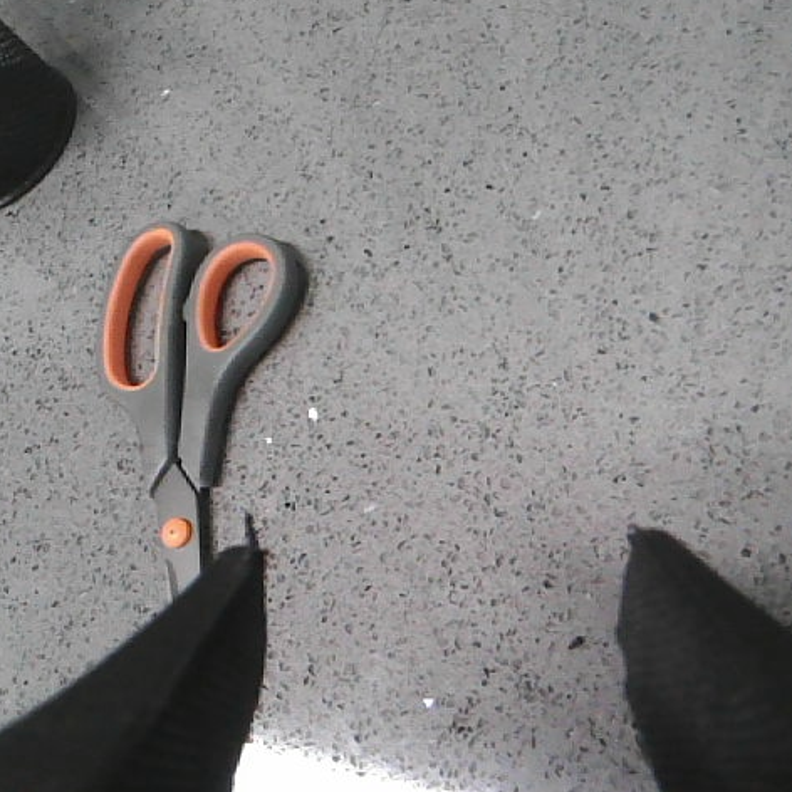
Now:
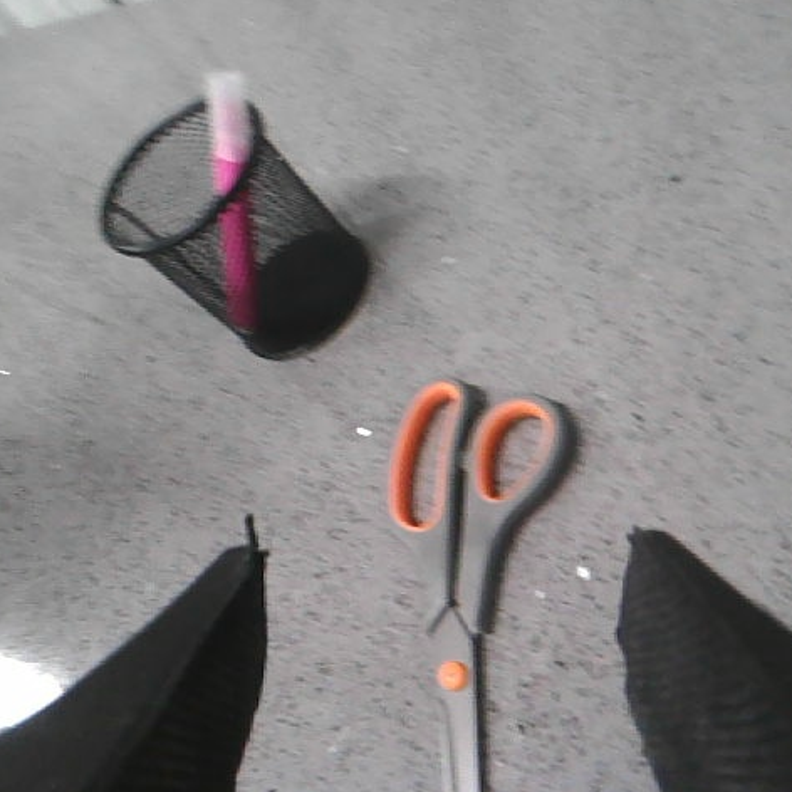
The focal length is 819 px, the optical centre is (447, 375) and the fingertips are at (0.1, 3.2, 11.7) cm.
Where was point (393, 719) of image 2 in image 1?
[116, 585]
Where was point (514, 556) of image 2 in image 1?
[241, 405]
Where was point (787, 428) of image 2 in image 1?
[507, 252]
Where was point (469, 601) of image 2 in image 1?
[192, 455]
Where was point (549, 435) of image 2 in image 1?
[276, 277]
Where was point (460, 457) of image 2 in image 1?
[180, 307]
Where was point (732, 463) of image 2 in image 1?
[456, 291]
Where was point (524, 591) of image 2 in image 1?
[252, 439]
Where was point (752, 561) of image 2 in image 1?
[471, 382]
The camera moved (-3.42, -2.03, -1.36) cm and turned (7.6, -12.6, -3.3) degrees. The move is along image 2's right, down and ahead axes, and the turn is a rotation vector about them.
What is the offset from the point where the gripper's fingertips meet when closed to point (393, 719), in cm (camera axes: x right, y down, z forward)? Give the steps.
Same point in image 1: (116, 585)
Lens distortion: small
Corrected for the turn = (116, 585) rotated by (-7.6, 12.6, 3.3) degrees = (288, 674)
Parallax in x = 288 - 393 = -105 px
Pixels from centre = 288 - 447 = -159 px
Depth = (focal length × move right - pixels from centre × move ahead) / parallax = (819 × (-3.42) - (-159) × (-1.36)) / (-105) = (-2800.98 - 216.24) / (-105) = -3017.22 / (-105) = 28.7 cm
Right of the camera = (x - centre x) × depth / focal length = (393 - 447) × 28.7 / 819 = -1.9 cm
Down from the camera = (y - centre y) × depth / focal length = (719 - 375) × 28.7 / 819 = 12.1 cm
Offset = (right, down, depth) - fingertips = (-1.9, 12.1, 28.7) - (0.1, 3.2, 11.7) = (-2.0, 8.9, 17.0) cm
Between the fingers? no
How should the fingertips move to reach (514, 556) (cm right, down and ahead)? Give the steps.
Same point in image 1: (241, 405)
Lens distortion: small
Corrected for the turn = (241, 405) rotated by (-7.6, 12.6, 3.3) degrees = (420, 506)
Parallax in x = 420 - 514 = -94 px
Pixels from centre = 420 - 447 = -27 px
Depth = (focal length × move right - pixels from centre × move ahead) / parallax = (819 × (-3.42) - (-27) × (-1.36)) / (-94) = (-2800.98 - 36.72) / (-94) = -2837.7 / (-94) = 30.2 cm
Right of the camera = (x - centre x) × depth / focal length = (514 - 447) × 30.2 / 819 = 2.5 cm
Down from the camera = (y - centre y) × depth / focal length = (556 - 375) × 30.2 / 819 = 6.7 cm
Offset = (right, down, depth) - fingertips = (2.5, 6.7, 30.2) - (0.1, 3.2, 11.7) = (2.4, 3.5, 18.5) cm
Between the fingers? no
